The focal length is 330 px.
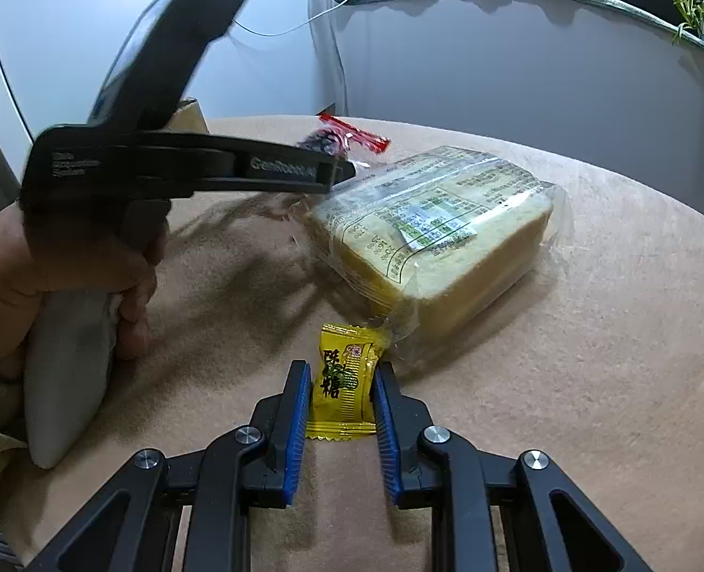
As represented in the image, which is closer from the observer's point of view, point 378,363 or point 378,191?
point 378,363

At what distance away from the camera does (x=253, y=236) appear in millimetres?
195

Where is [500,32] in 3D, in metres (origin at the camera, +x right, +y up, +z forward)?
(0.283, 0.471, 0.437)

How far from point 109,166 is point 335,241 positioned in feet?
0.30

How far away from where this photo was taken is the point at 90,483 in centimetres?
9.5

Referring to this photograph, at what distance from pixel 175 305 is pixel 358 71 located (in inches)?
27.26

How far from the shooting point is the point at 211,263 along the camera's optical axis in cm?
18.2

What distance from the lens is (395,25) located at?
0.52m

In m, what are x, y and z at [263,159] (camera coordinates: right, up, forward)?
(-0.031, 0.045, 0.108)

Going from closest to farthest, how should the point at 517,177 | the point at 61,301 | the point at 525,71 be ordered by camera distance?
the point at 61,301 → the point at 517,177 → the point at 525,71

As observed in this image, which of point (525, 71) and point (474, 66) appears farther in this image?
point (474, 66)

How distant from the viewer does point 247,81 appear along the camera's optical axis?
48.0cm

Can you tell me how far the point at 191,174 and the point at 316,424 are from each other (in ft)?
0.32

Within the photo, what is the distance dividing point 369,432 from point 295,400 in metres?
0.04

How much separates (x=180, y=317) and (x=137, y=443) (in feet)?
0.23

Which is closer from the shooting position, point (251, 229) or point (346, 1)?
point (251, 229)

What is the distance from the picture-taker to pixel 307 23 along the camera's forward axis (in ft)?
1.76

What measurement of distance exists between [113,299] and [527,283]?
19.1cm

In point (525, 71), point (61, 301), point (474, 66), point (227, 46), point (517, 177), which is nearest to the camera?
point (61, 301)

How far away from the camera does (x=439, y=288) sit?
116 millimetres

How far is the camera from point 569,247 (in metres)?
0.16

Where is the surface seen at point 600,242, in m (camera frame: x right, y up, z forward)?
(0.152, 0.027, 0.160)

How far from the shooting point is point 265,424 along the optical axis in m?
0.09
